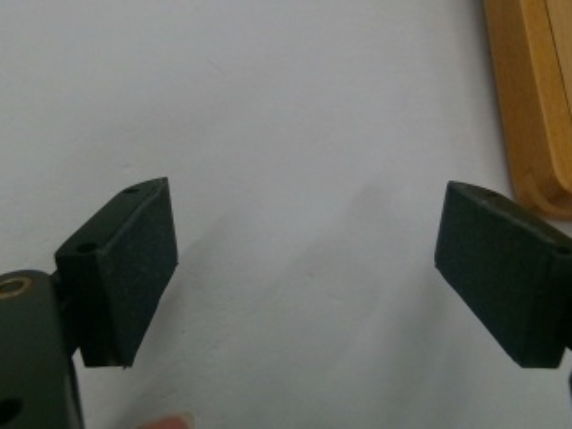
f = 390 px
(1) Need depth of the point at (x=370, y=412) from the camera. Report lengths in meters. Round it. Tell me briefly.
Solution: Depth: 0.10 metres.
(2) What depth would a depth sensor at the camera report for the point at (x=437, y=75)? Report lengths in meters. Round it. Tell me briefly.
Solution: 0.16 metres.
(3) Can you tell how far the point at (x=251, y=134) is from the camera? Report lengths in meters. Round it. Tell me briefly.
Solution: About 0.14 metres from the camera.
